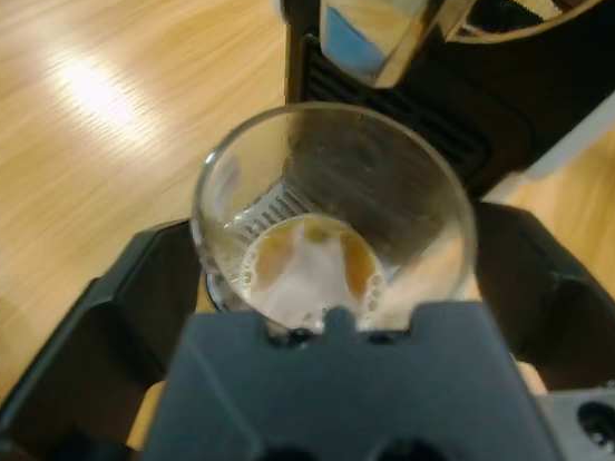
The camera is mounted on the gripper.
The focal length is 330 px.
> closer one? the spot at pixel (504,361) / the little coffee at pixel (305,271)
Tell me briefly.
The spot at pixel (504,361), it seems.
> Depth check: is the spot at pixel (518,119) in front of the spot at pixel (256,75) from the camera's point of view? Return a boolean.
True
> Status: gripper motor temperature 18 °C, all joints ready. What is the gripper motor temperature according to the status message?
18 °C
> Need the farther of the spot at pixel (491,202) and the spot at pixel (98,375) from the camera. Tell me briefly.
The spot at pixel (491,202), by depth.
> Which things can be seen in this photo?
A clear glass with some foamy brown liquid, dark gripper parts, a black object with slots and a light wooden surface are in view.
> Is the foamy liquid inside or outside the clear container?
Inside
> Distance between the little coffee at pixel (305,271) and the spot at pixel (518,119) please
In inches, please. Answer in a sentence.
It comes to 3.1 inches.
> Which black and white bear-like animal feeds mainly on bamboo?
The giant panda
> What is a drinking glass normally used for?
It is used for holding a beverage so someone can drink it.
